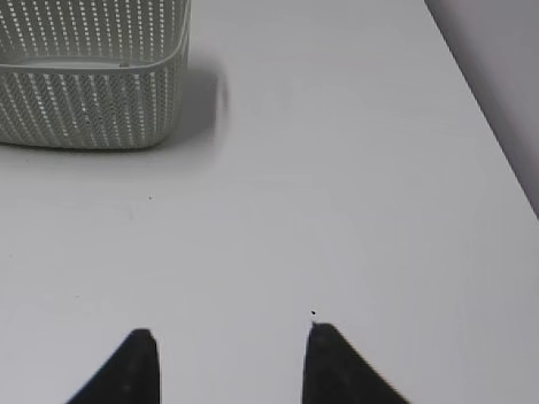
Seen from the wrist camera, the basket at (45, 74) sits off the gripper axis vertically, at 0.022 m up.
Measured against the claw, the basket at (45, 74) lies left.
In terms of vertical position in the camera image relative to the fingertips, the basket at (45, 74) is further up.
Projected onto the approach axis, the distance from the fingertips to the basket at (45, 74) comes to 0.332 m.
